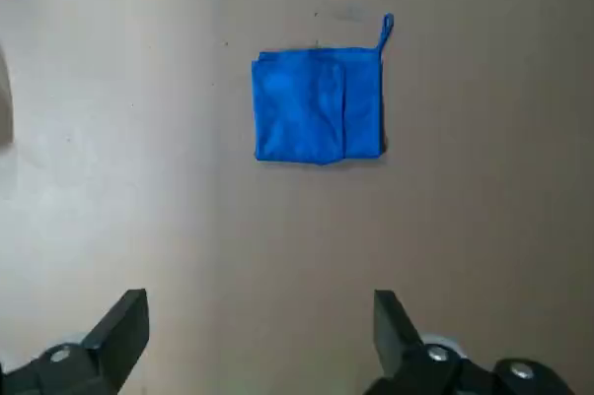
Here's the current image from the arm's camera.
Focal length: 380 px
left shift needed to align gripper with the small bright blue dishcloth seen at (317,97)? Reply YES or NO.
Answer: NO
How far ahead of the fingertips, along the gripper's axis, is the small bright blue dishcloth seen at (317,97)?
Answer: 36.1 cm
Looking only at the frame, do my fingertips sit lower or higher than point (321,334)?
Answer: higher
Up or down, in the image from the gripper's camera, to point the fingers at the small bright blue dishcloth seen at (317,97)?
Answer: up
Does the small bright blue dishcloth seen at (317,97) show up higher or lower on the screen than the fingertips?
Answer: higher
